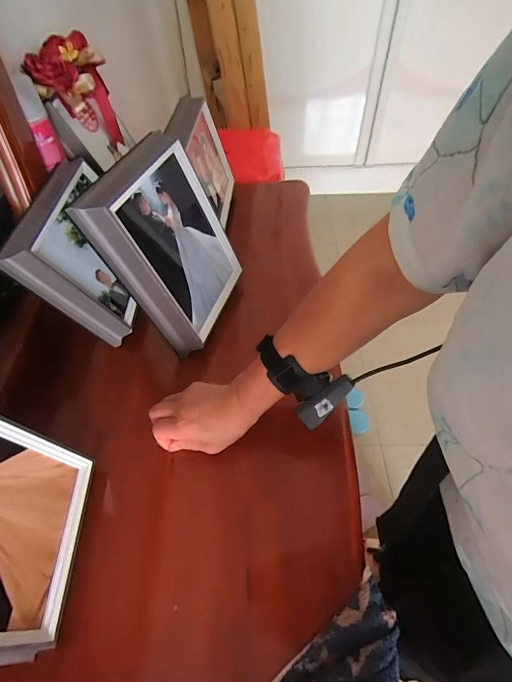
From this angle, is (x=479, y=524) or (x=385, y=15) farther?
(x=385, y=15)

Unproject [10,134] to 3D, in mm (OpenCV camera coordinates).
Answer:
(-319, -269, 472)

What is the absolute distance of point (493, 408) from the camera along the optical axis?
17.5 cm

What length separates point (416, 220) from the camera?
25.2 centimetres

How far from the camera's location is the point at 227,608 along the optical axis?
1.310ft

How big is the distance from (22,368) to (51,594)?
26.4 centimetres

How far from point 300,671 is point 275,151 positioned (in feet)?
3.527

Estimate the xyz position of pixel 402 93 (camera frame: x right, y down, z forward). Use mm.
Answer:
(626, -1058, 1552)

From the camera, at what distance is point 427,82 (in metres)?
1.553

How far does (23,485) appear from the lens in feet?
1.073

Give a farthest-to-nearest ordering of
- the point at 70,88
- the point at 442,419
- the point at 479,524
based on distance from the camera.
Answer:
the point at 70,88 > the point at 442,419 > the point at 479,524

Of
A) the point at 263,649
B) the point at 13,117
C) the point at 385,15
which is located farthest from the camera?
the point at 385,15

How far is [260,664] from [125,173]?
525 millimetres

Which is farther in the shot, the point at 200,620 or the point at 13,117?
the point at 13,117

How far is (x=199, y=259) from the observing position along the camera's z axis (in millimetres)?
503

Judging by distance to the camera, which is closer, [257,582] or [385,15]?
[257,582]

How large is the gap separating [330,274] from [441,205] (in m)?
0.121

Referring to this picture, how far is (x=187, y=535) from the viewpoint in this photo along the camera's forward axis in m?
0.439

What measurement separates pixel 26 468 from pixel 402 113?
191.9 cm

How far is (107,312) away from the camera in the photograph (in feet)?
1.583

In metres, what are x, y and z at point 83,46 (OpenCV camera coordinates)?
(-0.274, -0.467, 0.576)

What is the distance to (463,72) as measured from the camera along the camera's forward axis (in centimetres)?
156.2

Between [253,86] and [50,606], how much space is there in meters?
1.438
